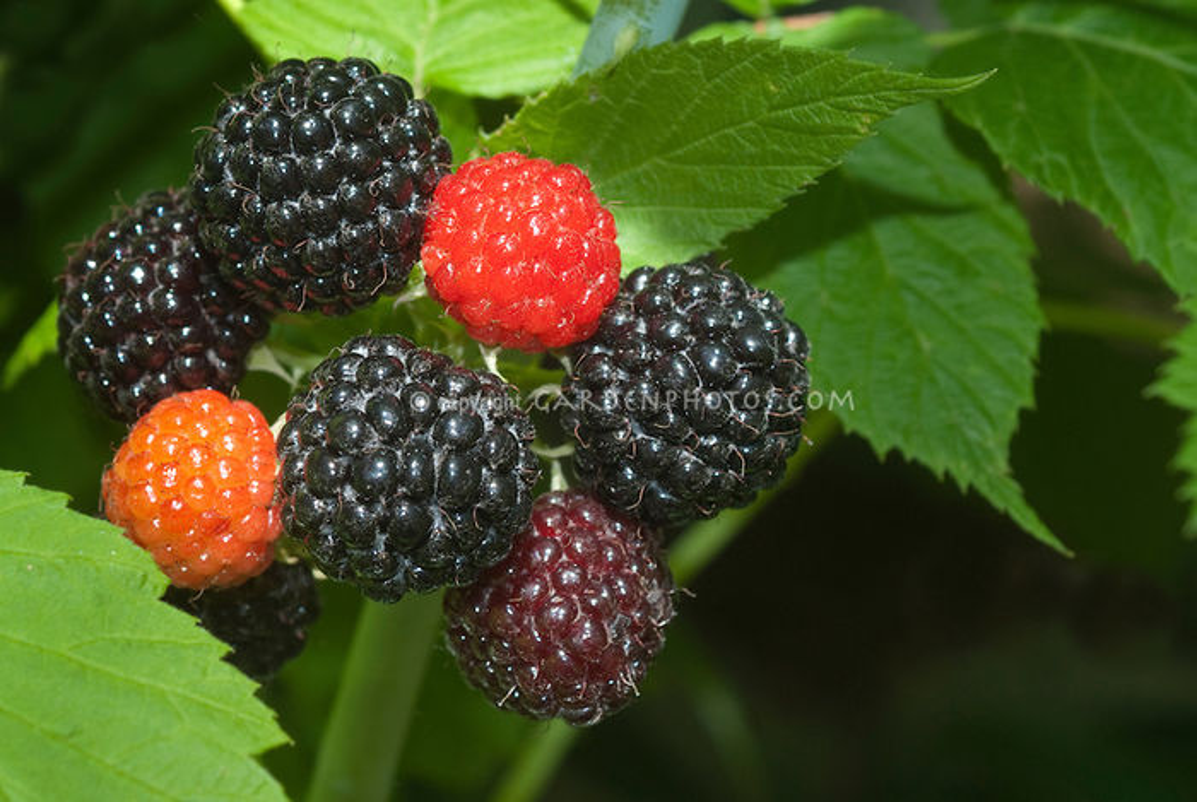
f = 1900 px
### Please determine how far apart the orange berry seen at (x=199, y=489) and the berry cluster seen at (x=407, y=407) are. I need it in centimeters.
1.2 centimetres

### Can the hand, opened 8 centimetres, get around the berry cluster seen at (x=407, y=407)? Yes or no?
Yes

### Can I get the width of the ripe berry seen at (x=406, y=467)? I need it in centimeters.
1.3 centimetres

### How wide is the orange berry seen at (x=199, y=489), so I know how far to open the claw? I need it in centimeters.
1.0 centimetres

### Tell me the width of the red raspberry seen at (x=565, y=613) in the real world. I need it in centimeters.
1.2 centimetres

